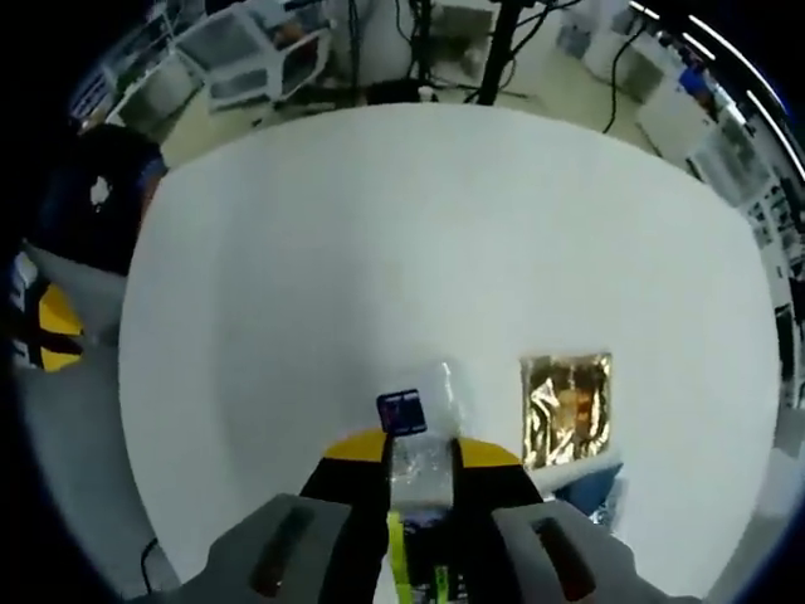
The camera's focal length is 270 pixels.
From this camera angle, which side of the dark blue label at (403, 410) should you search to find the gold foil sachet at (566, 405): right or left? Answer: right
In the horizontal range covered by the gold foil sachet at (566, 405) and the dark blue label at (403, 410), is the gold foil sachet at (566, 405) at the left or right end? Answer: right
